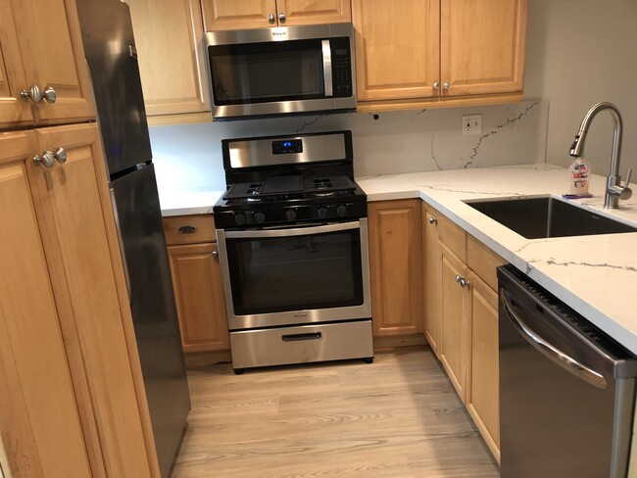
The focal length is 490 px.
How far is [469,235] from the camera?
1768mm

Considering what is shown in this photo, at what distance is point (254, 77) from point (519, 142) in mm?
1650

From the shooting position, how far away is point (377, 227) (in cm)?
249

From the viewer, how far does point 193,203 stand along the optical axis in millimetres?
2488

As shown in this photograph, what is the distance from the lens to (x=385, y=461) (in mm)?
1896

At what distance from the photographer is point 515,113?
2.92 meters

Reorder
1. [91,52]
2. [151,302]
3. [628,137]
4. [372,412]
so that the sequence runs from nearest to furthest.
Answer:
1. [91,52]
2. [151,302]
3. [372,412]
4. [628,137]

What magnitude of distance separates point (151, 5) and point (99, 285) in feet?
5.70

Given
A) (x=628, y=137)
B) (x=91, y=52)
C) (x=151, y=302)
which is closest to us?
(x=91, y=52)

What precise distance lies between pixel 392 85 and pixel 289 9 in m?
0.64

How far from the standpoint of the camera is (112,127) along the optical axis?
1494mm

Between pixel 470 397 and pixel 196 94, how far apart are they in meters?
1.92

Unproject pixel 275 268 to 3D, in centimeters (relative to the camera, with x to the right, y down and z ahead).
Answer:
(-21, 15, 246)

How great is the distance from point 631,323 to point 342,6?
2062 millimetres

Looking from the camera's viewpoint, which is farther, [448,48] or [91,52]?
[448,48]

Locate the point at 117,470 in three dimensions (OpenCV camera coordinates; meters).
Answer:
(-0.51, 0.59, 1.24)

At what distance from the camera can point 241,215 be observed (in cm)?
237

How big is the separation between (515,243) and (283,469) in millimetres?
1232

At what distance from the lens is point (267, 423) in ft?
7.18

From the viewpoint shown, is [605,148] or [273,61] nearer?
[273,61]

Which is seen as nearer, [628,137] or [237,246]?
[237,246]

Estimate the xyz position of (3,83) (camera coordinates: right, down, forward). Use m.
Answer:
(-0.56, -0.27, 0.86)

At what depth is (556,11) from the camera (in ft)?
9.09
